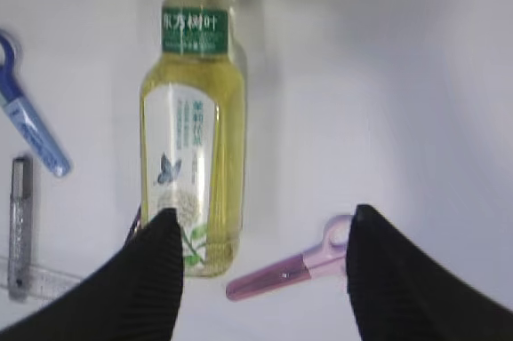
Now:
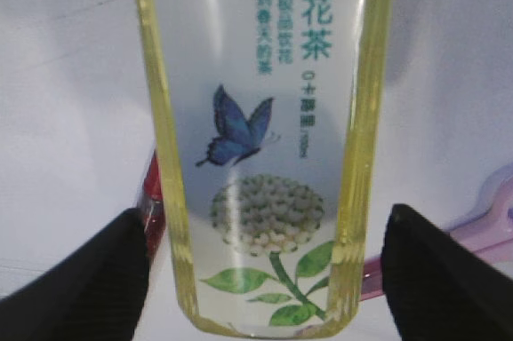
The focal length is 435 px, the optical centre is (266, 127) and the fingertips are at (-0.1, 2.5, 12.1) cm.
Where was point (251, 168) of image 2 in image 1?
[173, 186]
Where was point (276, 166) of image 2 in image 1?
[182, 186]
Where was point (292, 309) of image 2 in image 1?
[189, 257]
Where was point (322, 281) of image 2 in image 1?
[202, 243]
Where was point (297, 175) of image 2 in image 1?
[191, 191]
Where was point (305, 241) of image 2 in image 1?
[194, 221]
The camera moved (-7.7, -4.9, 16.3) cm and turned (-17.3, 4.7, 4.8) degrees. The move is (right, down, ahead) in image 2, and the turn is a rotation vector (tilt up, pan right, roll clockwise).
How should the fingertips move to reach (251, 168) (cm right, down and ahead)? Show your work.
Same point in image 1: (173, 186)
Lens distortion: small
With the camera's turn undone = (173, 186) rotated by (17.3, -4.7, -4.8) degrees = (134, 63)
Disparity in x = 134 − 251 = -117 px
Pixels from centre = 134 − 266 = -132 px
Depth = (focal length × move right − pixels from centre × move ahead) ÷ disparity = (435 × (-7.7) − (-132) × 16.3) ÷ (-117) = (-3349.5 − (-2151.6)) ÷ (-117) = -1197.9 ÷ (-117) = 10.2 cm
Right of the camera = (x − centre x) × depth ÷ focal length = (251 − 266) × 10.2 ÷ 435 = -0.4 cm
Down from the camera = (y − centre y) × depth ÷ focal length = (168 − 127) × 10.2 ÷ 435 = 1.0 cm
From the fingertips = (right, down, depth) − fingertips = (-0.4, 1.0, 10.2) − (-0.1, 2.5, 12.1) = (-0.3, -1.5, -1.9) cm
Between the fingers? no
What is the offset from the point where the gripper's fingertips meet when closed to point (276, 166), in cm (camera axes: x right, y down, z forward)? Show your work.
Same point in image 1: (182, 186)
Lens distortion: small
With the camera's turn undone = (182, 186) rotated by (17.3, -4.7, -4.8) degrees = (144, 62)
Disparity in x = 144 − 276 = -132 px
Pixels from centre = 144 − 266 = -122 px
Depth = (focal length × move right − pixels from centre × move ahead) ÷ disparity = (435 × (-7.7) − (-122) × 16.3) ÷ (-132) = (-3349.5 − (-1988.6)) ÷ (-132) = -1360.9 ÷ (-132) = 10.3 cm
Right of the camera = (x − centre x) × depth ÷ focal length = (276 − 266) × 10.3 ÷ 435 = 0.2 cm
Down from the camera = (y − centre y) × depth ÷ focal length = (166 − 127) × 10.3 ÷ 435 = 0.9 cm
From the fingertips = (right, down, depth) − fingertips = (0.2, 0.9, 10.3) − (-0.1, 2.5, 12.1) = (0.3, -1.6, -1.8) cm
Between the fingers? no
